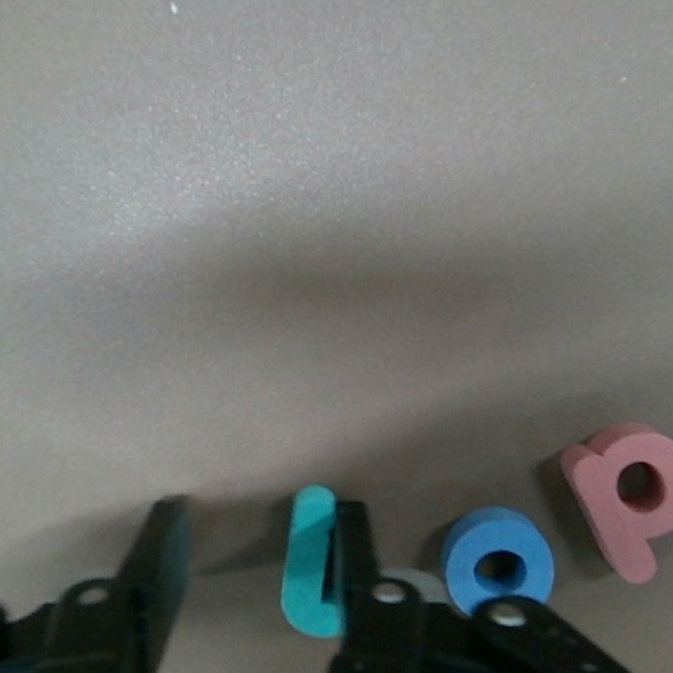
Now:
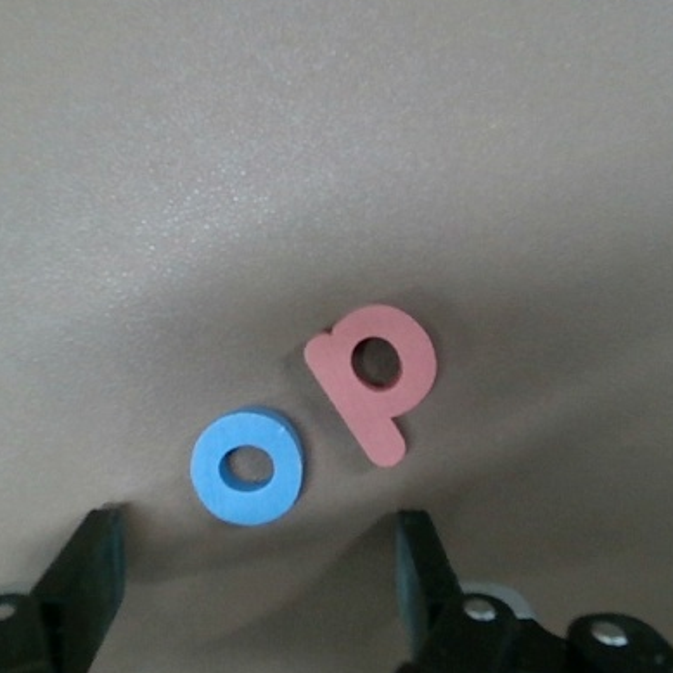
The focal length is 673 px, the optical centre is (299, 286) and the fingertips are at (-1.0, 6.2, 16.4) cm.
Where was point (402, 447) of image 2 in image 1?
[653, 568]
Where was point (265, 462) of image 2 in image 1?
[519, 567]
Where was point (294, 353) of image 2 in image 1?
[550, 461]
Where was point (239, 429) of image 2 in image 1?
[498, 535]
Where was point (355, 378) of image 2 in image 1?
[618, 498]
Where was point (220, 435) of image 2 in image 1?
[481, 537]
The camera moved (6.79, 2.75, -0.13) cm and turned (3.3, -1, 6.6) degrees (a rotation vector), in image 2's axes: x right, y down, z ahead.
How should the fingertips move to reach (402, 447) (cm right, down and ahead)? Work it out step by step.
In image 1: (653, 568)
Lens distortion: small
Corrected for the turn = (653, 568) rotated by (-3.3, 1, -6.6) degrees = (711, 572)
Disparity in x = 711 − 402 = 309 px
Pixels from centre = 711 − 299 = 412 px
Depth = (focal length × move right − pixels from centre × move ahead) ÷ disparity = (673 × 6.79 − 412 × (-0.13)) ÷ 309 = (4569.67 − (-53.56)) ÷ 309 = 4623.23 ÷ 309 = 15.0 cm
Right of the camera = (x − centre x) × depth ÷ focal length = (402 − 299) × 15.0 ÷ 673 = 2.3 cm
Down from the camera = (y − centre y) × depth ÷ focal length = (447 − 286) × 15.0 ÷ 673 = 3.6 cm
From the fingertips = (right, down, depth) − fingertips = (2.3, 3.6, 15.0) − (-1.0, 6.2, 16.4) = (3.3, -2.6, -1.4) cm
Between the fingers? no
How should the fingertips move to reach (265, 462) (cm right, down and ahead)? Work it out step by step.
In image 1: (519, 567)
Lens distortion: small
Corrected for the turn = (519, 567) rotated by (-3.3, 1, -6.6) degrees = (572, 587)
Disparity in x = 572 − 265 = 307 px
Pixels from centre = 572 − 299 = 273 px
Depth = (focal length × move right − pixels from centre × move ahead) ÷ disparity = (673 × 6.79 − 273 × (-0.13)) ÷ 307 = (4569.67 − (-35.49)) ÷ 307 = 4605.16 ÷ 307 = 15.0 cm
Right of the camera = (x − centre x) × depth ÷ focal length = (265 − 299) × 15.0 ÷ 673 = -0.8 cm
Down from the camera = (y − centre y) × depth ÷ focal length = (462 − 286) × 15.0 ÷ 673 = 3.9 cm
From the fingertips = (right, down, depth) − fingertips = (-0.8, 3.9, 15.0) − (-1.0, 6.2, 16.4) = (0.2, -2.3, -1.4) cm
Between the fingers? no
